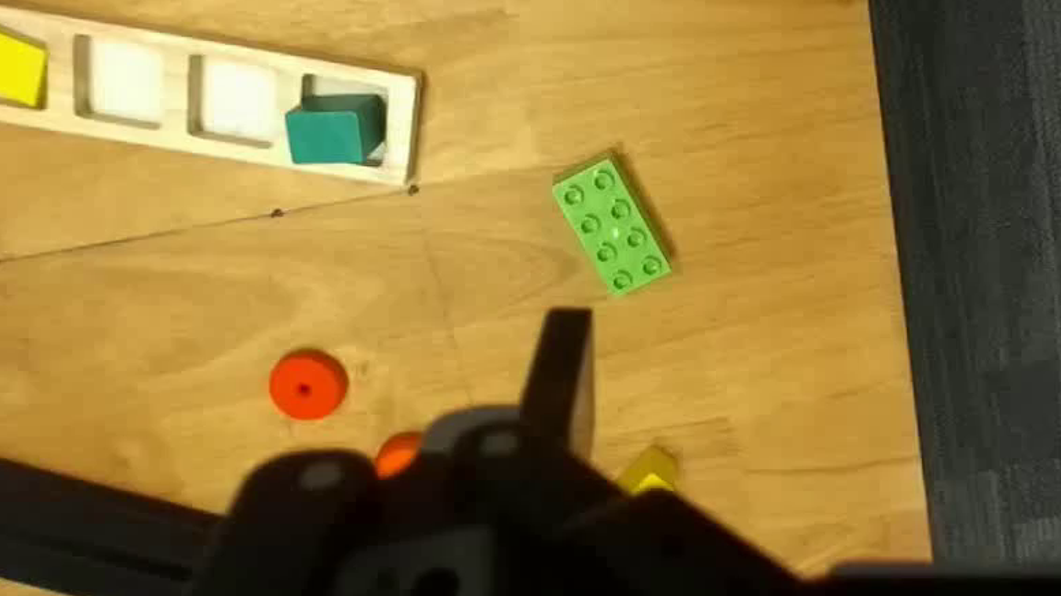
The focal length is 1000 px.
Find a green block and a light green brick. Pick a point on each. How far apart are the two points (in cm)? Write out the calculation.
Green block: pixel (334, 128), depth ≈ 43.9 cm
Light green brick: pixel (613, 224), depth ≈ 47.5 cm
Difference across the image ≈ 12.7 cm
Depth difference = 47.5 − 43.9 = 3.6 cm
Straight-line distance = √(difference across the image² + depth difference²) = √(12.7² + 3.6²) = 13.2 cm
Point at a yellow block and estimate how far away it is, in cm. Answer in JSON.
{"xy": [4, 66], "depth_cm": 45.2}
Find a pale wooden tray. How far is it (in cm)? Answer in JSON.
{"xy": [177, 86], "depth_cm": 46.3}
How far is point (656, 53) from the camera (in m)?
0.468
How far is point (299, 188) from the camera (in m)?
0.489
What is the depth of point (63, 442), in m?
0.533
